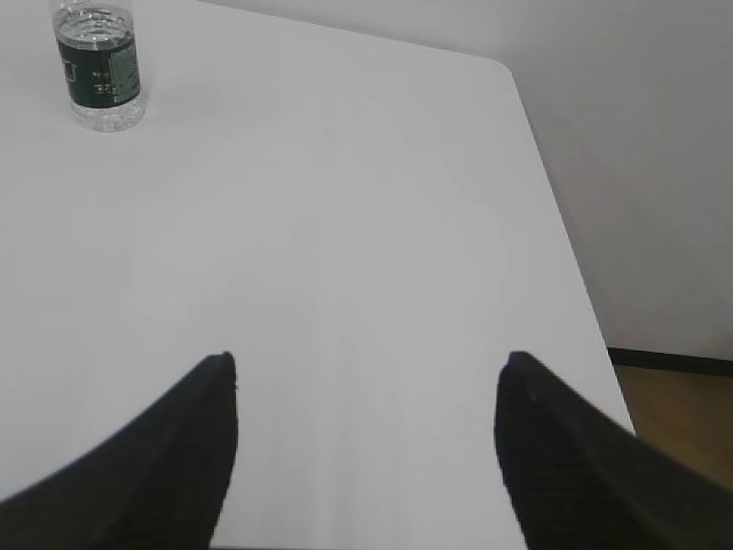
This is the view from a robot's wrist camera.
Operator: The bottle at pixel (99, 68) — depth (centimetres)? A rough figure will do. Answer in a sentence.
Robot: Relative to the camera, the bottle at pixel (99, 68) sits at a depth of 46cm.
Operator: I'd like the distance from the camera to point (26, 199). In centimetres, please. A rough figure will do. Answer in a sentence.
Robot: The range from the camera to point (26, 199) is 43cm.
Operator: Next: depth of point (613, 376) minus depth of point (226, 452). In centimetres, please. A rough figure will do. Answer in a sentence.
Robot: Depth-wise, point (613, 376) exceeds point (226, 452) by 32cm.
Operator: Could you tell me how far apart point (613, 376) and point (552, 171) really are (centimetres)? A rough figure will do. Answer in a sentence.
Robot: Point (552, 171) lies at a distance from point (613, 376) of about 50cm.
